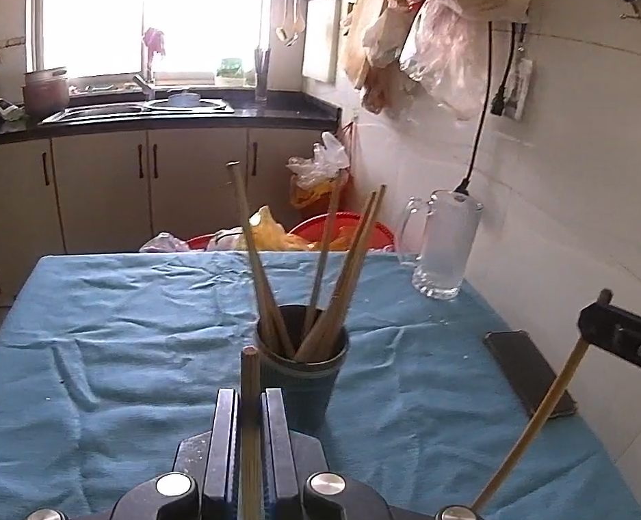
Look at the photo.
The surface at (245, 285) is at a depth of 0.58 metres.
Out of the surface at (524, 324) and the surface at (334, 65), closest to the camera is the surface at (524, 324).
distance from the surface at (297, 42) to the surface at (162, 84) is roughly 0.68 metres
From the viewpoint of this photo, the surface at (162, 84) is 1.83 metres away.
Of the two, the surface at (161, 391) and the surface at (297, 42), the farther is the surface at (297, 42).
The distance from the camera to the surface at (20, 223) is 1.33 metres.
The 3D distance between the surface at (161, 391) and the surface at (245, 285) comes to 0.23 metres.
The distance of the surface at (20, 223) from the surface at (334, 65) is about 1.38 metres.
